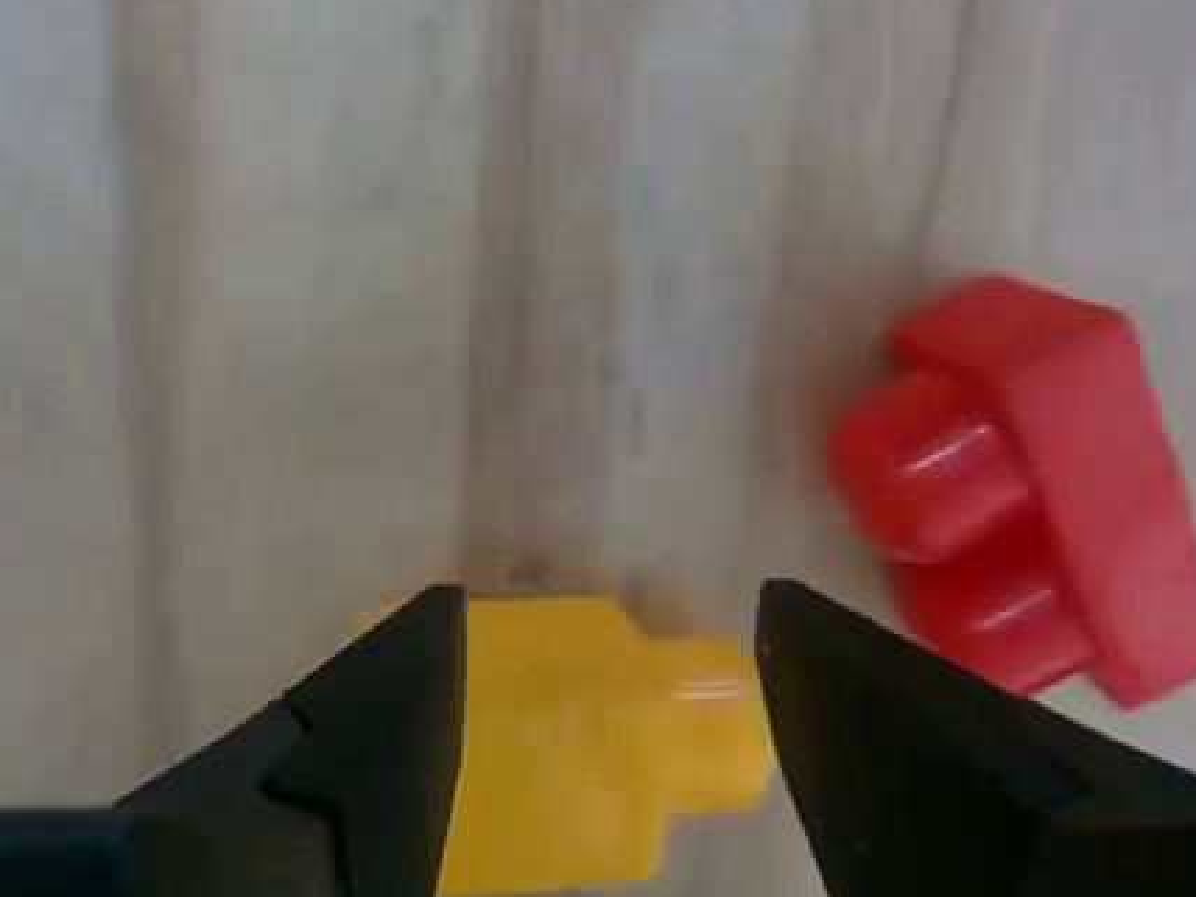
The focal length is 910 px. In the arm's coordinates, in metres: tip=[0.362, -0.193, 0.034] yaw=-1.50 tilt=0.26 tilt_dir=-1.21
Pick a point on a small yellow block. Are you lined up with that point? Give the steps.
Small yellow block: at (585, 753)
Spot straight below the gripper: (532, 517)
Error right in the image ≈ -0.001 m
Error up in the image ≈ -0.023 m
Image right, in the arm's axes = (cos(yaw), sin(yaw)) = (cos(-1.50), sin(-1.50)) = (0.071, -0.997)
Image up, in the arm's axes = (-sin(yaw), cos(yaw)) = (0.997, 0.071)
Move = error right × image right + error up × image up = -0.001 × (0.071, -0.997) + (-0.023) × (0.997, 0.071) = (-0.023, -0.001) m
Target = tip + move = (0.362, -0.193) + (-0.023, -0.001) = (0.339, -0.194) m
Distance to move = √((-0.023)² + (-0.001)²) = 0.023 m
Lined up (within 0.02 m)? 0.023 ≥ 0.02, so no
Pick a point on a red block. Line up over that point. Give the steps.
Red block: at (1032, 501)
Spot straight below the gripper: (532, 517)
Error right in the image ≈ 0.064 m
Error up in the image ≈ 0.008 m
Image right, in the arm's axes = (cos(yaw), sin(yaw)) = (cos(-1.50), sin(-1.50)) = (0.071, -0.997)
Image up, in the arm's axes = (-sin(yaw), cos(yaw)) = (0.997, 0.071)
Move = error right × image right + error up × image up = 0.064 × (0.071, -0.997) + 0.008 × (0.997, 0.071) = (0.013, -0.063) m
Target = tip + move = (0.362, -0.193) + (0.013, -0.063) = (0.375, -0.256) m
Distance to move = √(0.013² + (-0.063)²) = 0.064 m
Lined up to begin with (within 0.02 m)? 0.064 ≥ 0.02, so no
